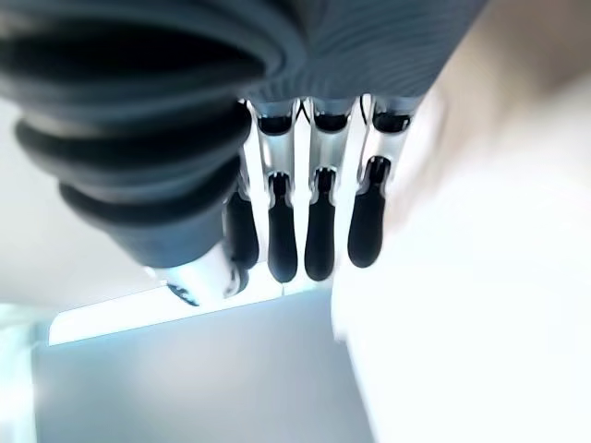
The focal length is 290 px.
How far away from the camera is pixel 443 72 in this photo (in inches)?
12.20

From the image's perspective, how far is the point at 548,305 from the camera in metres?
0.259

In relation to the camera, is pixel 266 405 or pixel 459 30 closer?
pixel 459 30

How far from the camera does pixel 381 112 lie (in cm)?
12.6

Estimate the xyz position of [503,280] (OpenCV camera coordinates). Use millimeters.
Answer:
(227, 47, 301)

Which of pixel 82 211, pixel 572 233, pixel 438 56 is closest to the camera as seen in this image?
pixel 82 211

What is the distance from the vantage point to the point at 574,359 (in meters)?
0.247

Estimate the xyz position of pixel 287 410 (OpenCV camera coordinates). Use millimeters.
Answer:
(21, 725, 1204)

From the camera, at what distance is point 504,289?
0.993ft

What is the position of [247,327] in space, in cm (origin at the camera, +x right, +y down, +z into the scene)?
(-17.0, 44.3, 139.3)

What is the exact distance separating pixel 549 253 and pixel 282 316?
120.4 centimetres

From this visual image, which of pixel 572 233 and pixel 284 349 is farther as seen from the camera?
pixel 284 349

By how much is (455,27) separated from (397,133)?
59 mm

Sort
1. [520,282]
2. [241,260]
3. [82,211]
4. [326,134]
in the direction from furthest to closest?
[520,282], [241,260], [326,134], [82,211]

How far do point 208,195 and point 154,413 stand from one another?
1635 millimetres

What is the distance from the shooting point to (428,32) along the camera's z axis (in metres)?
0.076

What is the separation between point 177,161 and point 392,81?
0.075 metres

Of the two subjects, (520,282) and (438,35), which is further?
(520,282)

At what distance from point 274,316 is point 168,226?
4.499 feet

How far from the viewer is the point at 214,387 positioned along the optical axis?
1.324 m

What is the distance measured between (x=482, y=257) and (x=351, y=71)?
317mm

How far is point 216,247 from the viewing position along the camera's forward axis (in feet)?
0.302

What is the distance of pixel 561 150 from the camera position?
0.236 m
